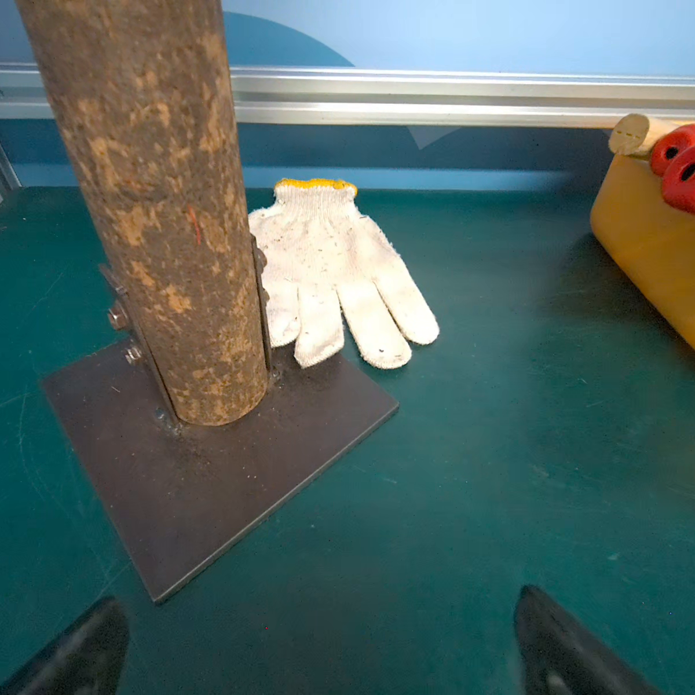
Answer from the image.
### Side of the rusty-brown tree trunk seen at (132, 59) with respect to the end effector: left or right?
left

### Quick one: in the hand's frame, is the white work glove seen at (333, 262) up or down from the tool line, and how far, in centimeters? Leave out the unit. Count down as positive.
-3.1

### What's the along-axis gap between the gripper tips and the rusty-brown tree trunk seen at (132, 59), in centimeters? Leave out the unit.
5.1

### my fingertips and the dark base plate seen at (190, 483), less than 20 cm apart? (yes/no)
Yes.

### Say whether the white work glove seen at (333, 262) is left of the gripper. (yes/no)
No.

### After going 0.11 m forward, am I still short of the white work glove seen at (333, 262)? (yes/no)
Yes.

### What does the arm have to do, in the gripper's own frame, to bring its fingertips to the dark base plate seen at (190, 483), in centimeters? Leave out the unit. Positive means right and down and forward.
-5.6, 3.0, 7.3

